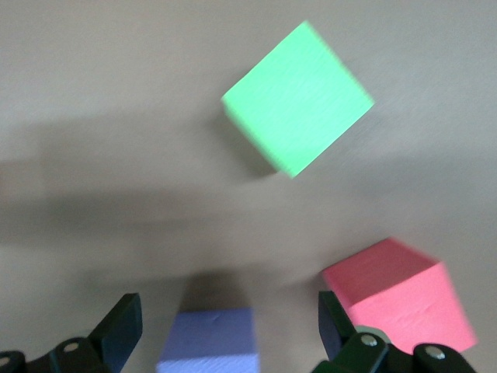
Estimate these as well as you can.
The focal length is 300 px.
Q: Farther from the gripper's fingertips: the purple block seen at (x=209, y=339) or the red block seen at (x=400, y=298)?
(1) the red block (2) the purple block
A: 1
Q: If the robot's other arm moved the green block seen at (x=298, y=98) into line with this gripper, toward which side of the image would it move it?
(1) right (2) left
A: 2
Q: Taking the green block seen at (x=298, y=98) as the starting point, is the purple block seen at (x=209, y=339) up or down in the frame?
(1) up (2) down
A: 2
